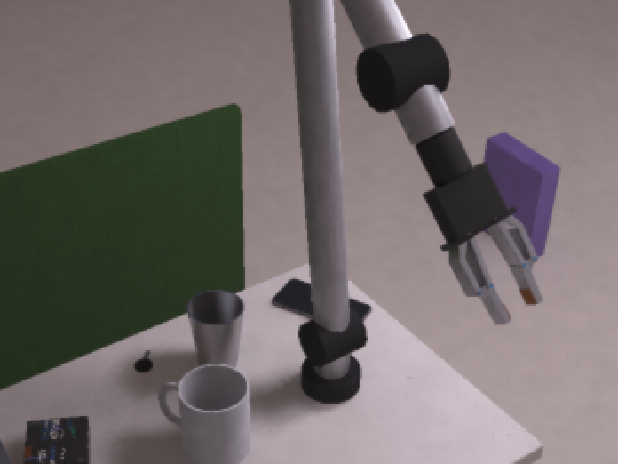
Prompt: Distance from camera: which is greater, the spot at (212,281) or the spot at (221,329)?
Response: spot at (212,281)

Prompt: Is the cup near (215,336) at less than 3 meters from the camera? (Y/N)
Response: Y

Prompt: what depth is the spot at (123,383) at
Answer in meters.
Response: 1.56

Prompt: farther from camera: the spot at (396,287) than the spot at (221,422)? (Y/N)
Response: Y

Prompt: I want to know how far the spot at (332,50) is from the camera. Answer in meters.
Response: 1.30

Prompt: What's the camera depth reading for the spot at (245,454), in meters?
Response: 1.45

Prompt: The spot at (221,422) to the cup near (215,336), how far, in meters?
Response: 0.17

